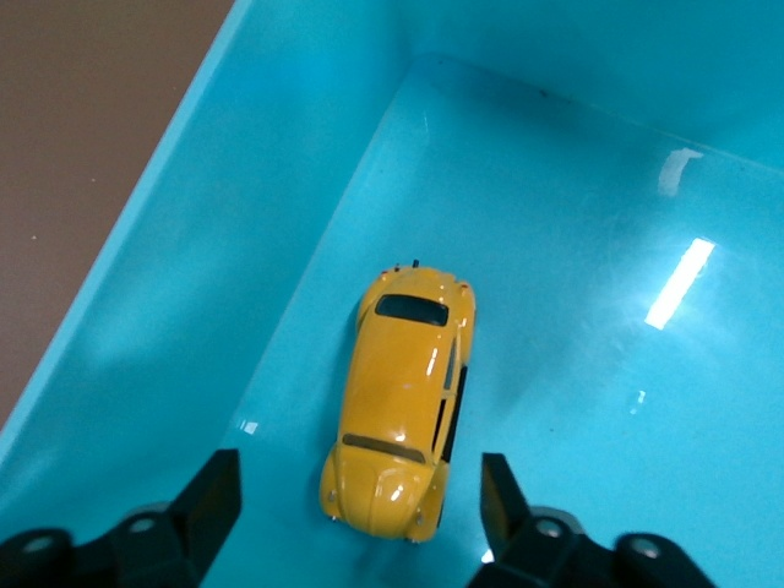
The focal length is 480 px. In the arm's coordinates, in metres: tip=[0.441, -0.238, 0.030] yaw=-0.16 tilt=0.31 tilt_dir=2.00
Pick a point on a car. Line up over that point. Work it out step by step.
Car: pixel (401, 410)
Where the gripper would land: (365, 467)
Gap right in the image ≈ 0.013 m
Gap up in the image ≈ 0.019 m
Image right, in the arm's axes = (cos(yaw), sin(yaw)) = (cos(-0.16), sin(-0.16)) = (0.987, -0.159)
Image up, in the arm's axes = (-sin(yaw), cos(yaw)) = (0.159, 0.987)
Move = gap right × image right + gap up × image up = 0.013 × (0.987, -0.159) + 0.019 × (0.159, 0.987) = (0.016, 0.017) m
New position = tip + move = (0.441, -0.238) + (0.016, 0.017) = (0.457, -0.221) m
Distance to move = √(0.016² + 0.017²) = 0.023 m
Lined up to begin with (within 0.02 m)? 0.023 ≥ 0.02, so no
